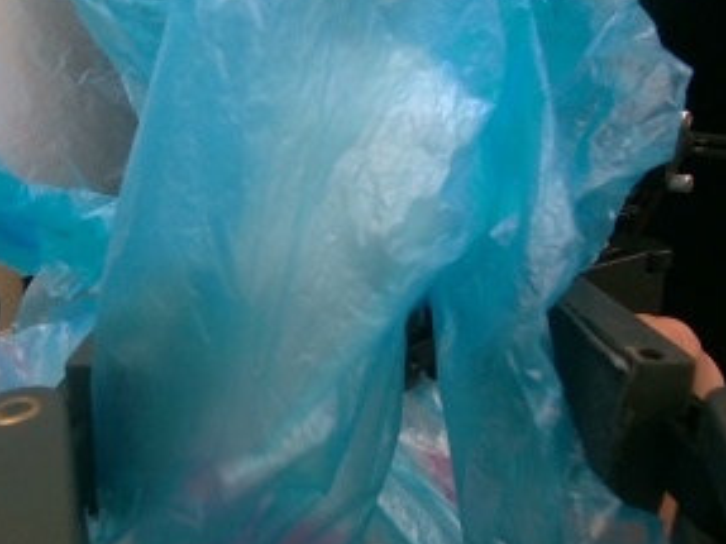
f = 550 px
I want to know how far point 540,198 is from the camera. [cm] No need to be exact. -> Seen from the camera, point 540,198 lies at a depth of 8 cm.
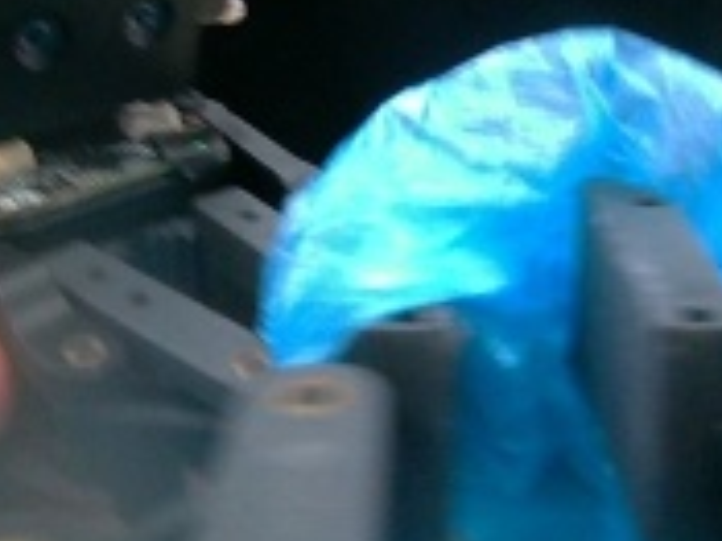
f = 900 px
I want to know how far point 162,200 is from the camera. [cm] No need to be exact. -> Seen from the camera, point 162,200 lies at a depth of 17 cm.
